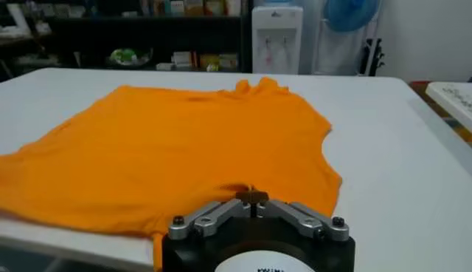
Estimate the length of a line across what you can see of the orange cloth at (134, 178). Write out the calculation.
Actual span ~ 49.8 cm
Opposite edges: (17, 214), (325, 120)
Apparent span = sqrt((325 - 17)**2 + (214 - 120)**2) = 322 px
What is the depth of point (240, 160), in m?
0.386
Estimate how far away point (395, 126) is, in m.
0.454
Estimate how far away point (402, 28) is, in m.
1.644
